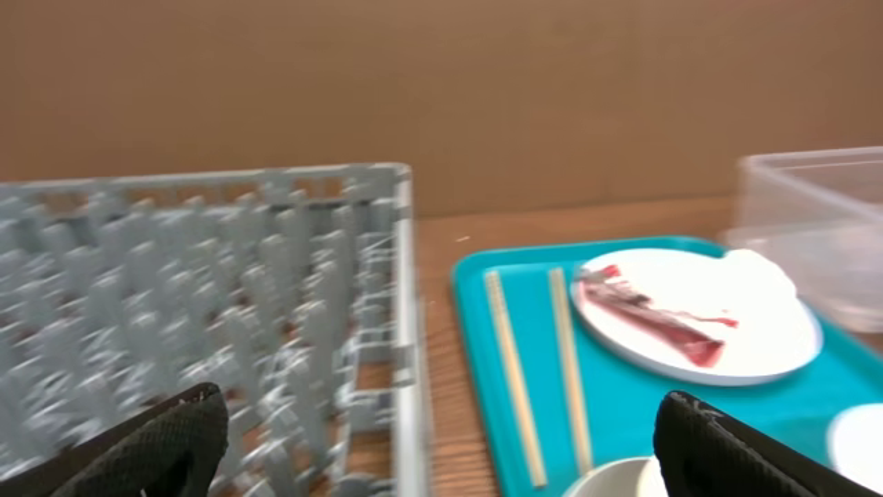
In gripper coordinates, how is the teal tray near 789,407 offset from the fingertips, in mm? Estimate: 242 mm to the right, 163 mm down and 159 mm forward.
Ignoring left-right and up-down, how far ahead of the fingers along the gripper's pointing direction is the dish rack near 225,278, in mm? About 291 mm.
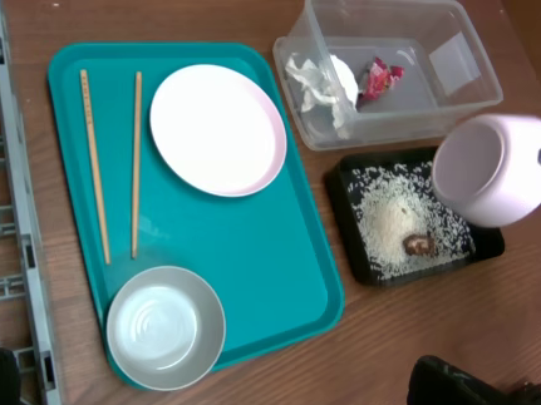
Ignoring left-right and up-down, how far ahead of the fingers along the gripper's pointing direction is the teal tray near 249,242, in mm? About 382 mm.
